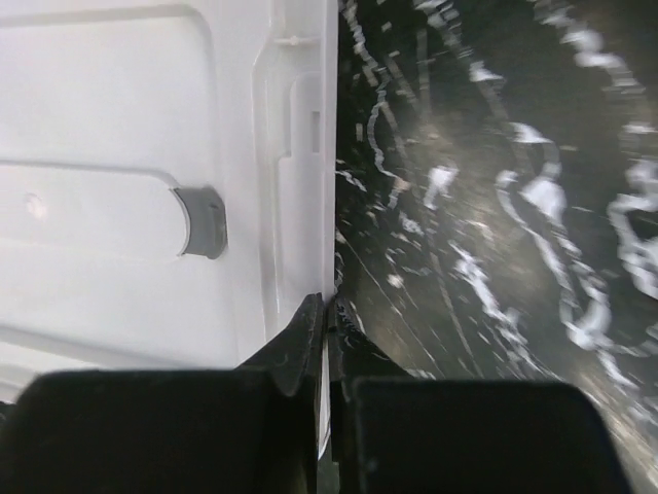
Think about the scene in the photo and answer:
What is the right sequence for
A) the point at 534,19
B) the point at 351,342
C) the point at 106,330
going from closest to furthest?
the point at 351,342 → the point at 534,19 → the point at 106,330

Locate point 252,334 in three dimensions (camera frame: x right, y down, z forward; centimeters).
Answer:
(-4.2, 4.5, 21.5)

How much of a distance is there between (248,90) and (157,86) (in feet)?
0.142

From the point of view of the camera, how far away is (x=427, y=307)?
0.689ft

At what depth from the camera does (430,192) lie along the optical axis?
0.191m

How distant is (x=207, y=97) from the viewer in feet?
0.591

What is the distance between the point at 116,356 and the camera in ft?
0.766

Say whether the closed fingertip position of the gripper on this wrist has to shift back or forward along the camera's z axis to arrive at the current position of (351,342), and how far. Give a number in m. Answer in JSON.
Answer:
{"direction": "back", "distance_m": 0.039}

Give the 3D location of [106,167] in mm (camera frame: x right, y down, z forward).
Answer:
(-112, -42, 199)

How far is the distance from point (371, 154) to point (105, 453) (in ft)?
0.568

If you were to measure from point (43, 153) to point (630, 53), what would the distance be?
0.273 metres

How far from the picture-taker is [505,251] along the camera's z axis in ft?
0.641

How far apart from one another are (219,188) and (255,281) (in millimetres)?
50

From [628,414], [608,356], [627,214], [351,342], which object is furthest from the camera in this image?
[608,356]

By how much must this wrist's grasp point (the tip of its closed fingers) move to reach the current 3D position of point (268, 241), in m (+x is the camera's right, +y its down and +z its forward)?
(-0.029, -0.024, 0.049)

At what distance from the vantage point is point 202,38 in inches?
6.77

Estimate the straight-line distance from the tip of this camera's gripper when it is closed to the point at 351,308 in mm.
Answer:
67

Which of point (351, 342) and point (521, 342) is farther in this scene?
point (521, 342)

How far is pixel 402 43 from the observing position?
17.2 cm

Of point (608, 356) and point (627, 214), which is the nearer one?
point (627, 214)

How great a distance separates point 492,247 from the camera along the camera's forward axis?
196 mm

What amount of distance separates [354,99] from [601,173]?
0.116 meters

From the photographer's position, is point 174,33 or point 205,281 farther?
point 205,281

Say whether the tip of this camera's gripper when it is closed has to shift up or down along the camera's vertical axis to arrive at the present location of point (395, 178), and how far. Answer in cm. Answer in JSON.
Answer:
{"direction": "up", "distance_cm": 5.4}

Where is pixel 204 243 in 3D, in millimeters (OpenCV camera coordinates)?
(-64, -4, 202)

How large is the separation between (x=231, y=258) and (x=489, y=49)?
0.152 metres

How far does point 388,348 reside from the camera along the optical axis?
0.092m
